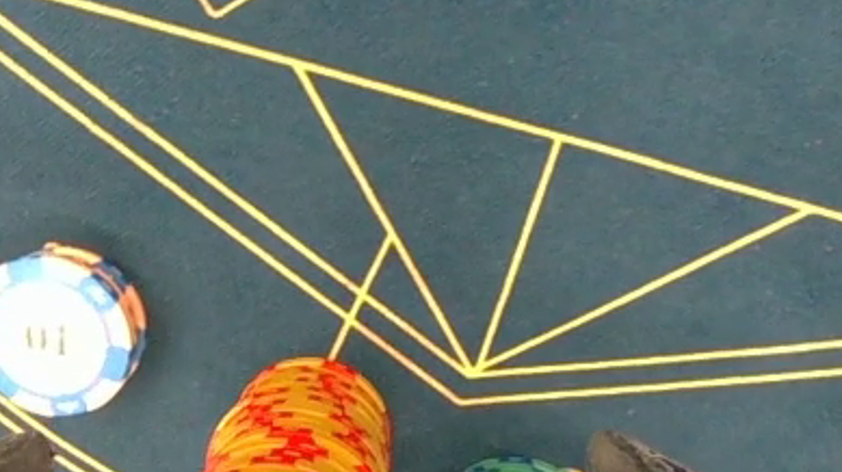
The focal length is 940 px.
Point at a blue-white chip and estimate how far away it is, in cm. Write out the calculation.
Location: (55, 338)
Opposite edges: (14, 261), (88, 410)
Apparent size = √((88 − 14)² + (410 − 261)²) = 166 px
Real size ≈ 3.9 cm
Depth = focal length × real size ÷ apparent size = 940 × 3.9 ÷ 166 = 22.1 cm
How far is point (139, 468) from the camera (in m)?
0.253
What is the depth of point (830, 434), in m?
0.228
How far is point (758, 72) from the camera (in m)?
0.200
